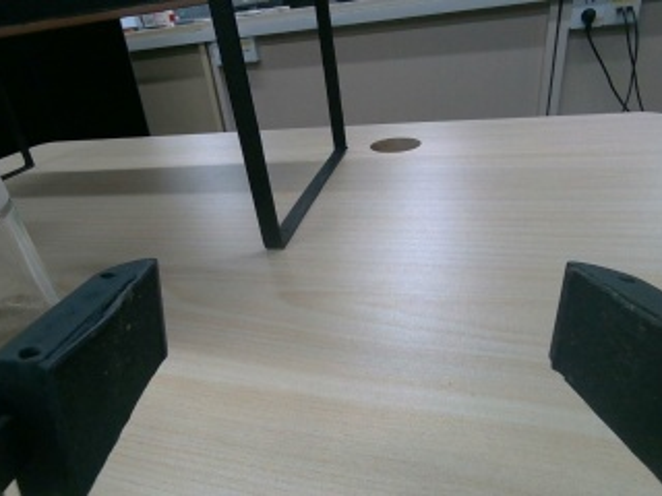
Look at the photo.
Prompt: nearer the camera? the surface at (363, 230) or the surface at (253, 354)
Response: The surface at (253, 354)

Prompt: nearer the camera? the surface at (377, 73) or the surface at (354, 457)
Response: The surface at (354, 457)

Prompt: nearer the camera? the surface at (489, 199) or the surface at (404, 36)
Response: The surface at (489, 199)

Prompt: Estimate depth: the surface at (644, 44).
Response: 47.3 inches

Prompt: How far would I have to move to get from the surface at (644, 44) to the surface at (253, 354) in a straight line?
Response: 55.7 inches

